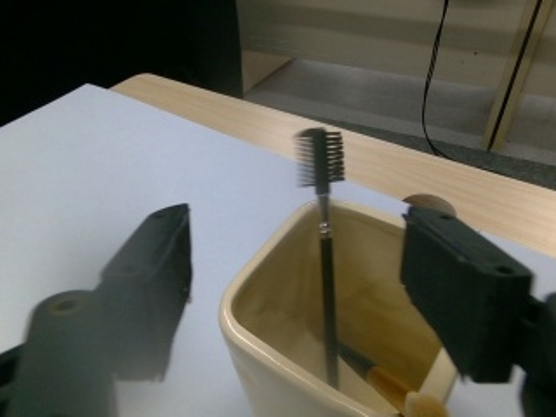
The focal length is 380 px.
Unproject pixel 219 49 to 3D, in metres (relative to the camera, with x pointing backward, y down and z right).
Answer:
(-1.300, -0.553, -0.203)

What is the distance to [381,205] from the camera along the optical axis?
1.077 feet

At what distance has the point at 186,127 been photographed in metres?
0.46

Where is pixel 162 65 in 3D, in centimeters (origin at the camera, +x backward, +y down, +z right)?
(-112.7, -43.5, -35.1)

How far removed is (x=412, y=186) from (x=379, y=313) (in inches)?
7.87

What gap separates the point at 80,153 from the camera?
441 millimetres

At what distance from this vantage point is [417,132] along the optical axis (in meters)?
1.52

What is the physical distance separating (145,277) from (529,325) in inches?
2.71

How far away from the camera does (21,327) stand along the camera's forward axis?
10.73 inches

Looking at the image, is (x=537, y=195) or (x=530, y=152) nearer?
(x=537, y=195)

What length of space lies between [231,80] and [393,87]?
0.79m

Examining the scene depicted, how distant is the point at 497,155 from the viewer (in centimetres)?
142.4

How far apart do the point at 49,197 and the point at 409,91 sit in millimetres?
1654

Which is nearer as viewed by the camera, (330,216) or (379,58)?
(330,216)

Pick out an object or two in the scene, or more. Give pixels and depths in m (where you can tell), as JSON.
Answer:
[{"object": "cup", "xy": [287, 346]}, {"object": "thin black brush", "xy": [322, 160], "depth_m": 0.163}]

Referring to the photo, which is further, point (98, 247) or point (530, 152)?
point (530, 152)

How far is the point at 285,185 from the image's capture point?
361mm

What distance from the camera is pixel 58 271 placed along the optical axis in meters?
0.31
